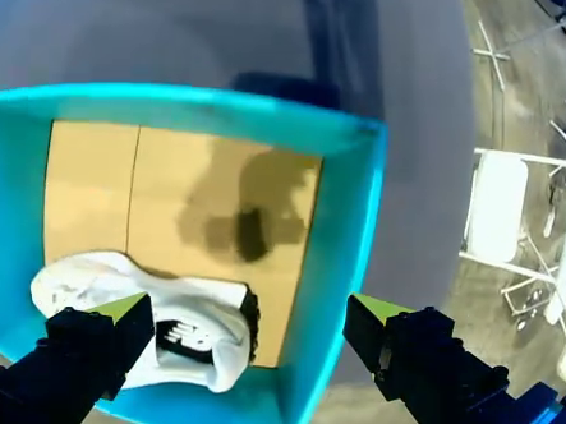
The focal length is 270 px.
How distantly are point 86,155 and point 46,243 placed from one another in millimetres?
147

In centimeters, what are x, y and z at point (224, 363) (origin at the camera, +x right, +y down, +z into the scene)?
(-4.7, 13.2, 20.4)

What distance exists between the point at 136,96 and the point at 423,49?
0.37m

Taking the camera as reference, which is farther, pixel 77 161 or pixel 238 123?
pixel 77 161

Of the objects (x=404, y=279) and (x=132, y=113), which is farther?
(x=404, y=279)

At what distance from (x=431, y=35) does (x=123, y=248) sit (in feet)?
1.71

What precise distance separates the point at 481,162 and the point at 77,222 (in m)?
1.09

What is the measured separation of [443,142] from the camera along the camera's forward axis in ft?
1.03

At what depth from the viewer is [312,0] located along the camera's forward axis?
27.2cm

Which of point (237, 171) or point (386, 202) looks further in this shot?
point (386, 202)

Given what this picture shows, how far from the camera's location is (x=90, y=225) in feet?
0.91

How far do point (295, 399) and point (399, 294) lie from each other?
19.9cm

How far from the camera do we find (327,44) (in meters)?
0.28

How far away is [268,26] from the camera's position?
0.27 meters

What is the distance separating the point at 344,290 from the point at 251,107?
0.14m

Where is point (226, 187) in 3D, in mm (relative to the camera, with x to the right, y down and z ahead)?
(-61, -27, 291)

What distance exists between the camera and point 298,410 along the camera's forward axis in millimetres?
201

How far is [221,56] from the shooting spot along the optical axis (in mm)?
272

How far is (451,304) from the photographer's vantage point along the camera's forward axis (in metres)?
1.30

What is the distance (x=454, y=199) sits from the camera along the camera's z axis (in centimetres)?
32.7

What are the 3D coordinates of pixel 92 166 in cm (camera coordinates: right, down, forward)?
(-23.2, -5.3, 26.9)
